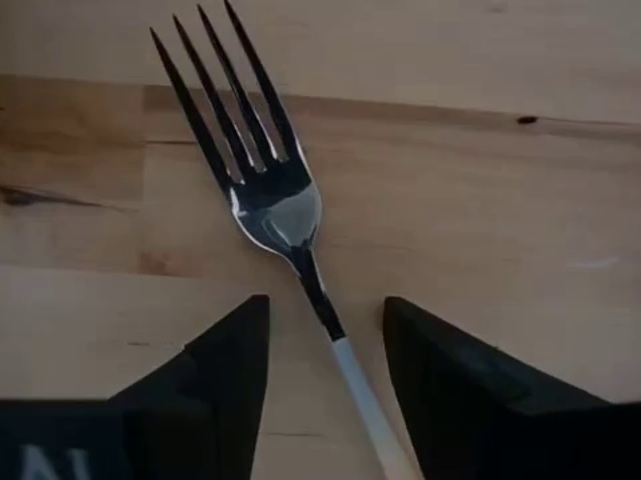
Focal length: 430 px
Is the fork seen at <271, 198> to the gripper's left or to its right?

left

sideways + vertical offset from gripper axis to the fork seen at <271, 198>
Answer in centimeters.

1.5 centimeters to the left, 3.0 centimeters up

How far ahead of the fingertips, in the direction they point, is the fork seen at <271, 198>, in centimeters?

0.7 centimeters

